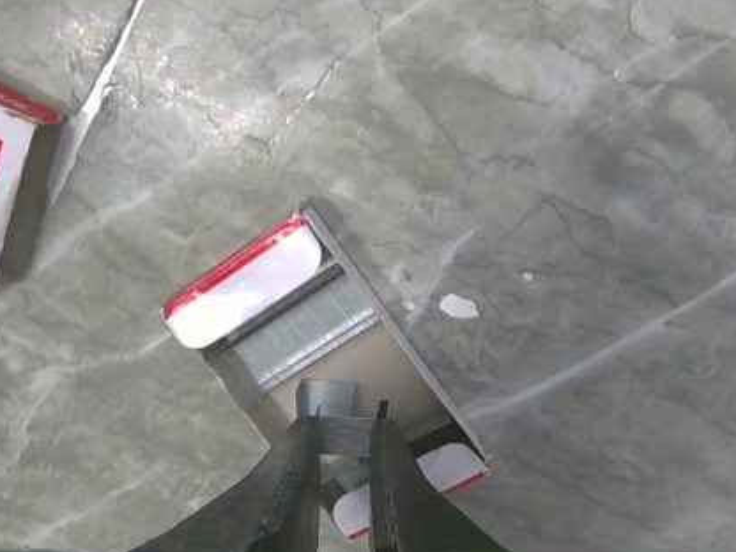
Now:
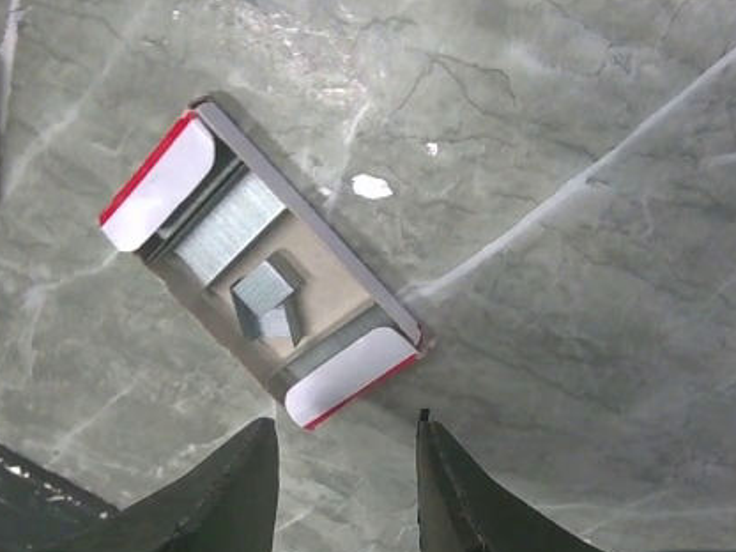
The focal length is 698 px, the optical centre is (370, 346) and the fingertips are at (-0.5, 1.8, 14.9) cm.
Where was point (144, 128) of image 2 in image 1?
[225, 221]
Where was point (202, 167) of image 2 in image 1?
[302, 272]
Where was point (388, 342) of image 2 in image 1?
[458, 457]
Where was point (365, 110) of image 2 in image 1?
[468, 236]
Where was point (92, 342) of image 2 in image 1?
[105, 431]
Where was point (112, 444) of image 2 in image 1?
[101, 541]
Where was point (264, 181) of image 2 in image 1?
[360, 292]
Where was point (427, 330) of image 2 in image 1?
[487, 446]
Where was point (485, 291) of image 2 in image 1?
[550, 413]
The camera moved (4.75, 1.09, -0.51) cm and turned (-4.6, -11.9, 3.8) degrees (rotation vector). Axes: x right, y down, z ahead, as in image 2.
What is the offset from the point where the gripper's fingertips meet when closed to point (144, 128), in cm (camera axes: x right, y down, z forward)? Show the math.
In image 1: (225, 221)
Lens distortion: small
Without the rotation = (225, 221) rotated by (4.6, 11.9, -3.8) degrees = (361, 171)
Disparity in x = 361 − 144 = 217 px
Pixels from centre = 361 − 370 = -9 px
Depth = (focal length × move right − pixels from centre × move ahead) / disparity = (698 × 4.75 − (-9) × (-0.51)) / 217 = (3315.5 − 4.59) / 217 = 3310.91 / 217 = 15.3 cm
Right of the camera = (x − centre x) × depth / focal length = (144 − 370) × 15.3 / 698 = -5.0 cm
Down from the camera = (y − centre y) × depth / focal length = (128 − 346) × 15.3 / 698 = -4.8 cm
From the fingertips = (right, down, depth) − fingertips = (-5.0, -4.8, 15.3) − (-0.5, 1.8, 14.9) = (-4.5, -6.6, 0.4) cm
Between the fingers? no
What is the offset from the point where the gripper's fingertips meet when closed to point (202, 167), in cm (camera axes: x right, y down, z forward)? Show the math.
In image 1: (302, 272)
Lens distortion: small
Without the rotation = (302, 272) rotated by (4.6, 11.9, -3.8) degrees = (441, 214)
Disparity in x = 441 − 202 = 239 px
Pixels from centre = 441 − 370 = 71 px
Depth = (focal length × move right − pixels from centre × move ahead) / disparity = (698 × 4.75 − 71 × (-0.51)) / 239 = (3315.5 − (-36.21)) / 239 = 3351.71 / 239 = 14.0 cm
Right of the camera = (x − centre x) × depth / focal length = (202 − 370) × 14.0 / 698 = -3.4 cm
Down from the camera = (y − centre y) × depth / focal length = (167 − 346) × 14.0 / 698 = -3.6 cm
From the fingertips = (right, down, depth) − fingertips = (-3.4, -3.6, 14.0) − (-0.5, 1.8, 14.9) = (-2.9, -5.4, -0.9) cm
Between the fingers? no
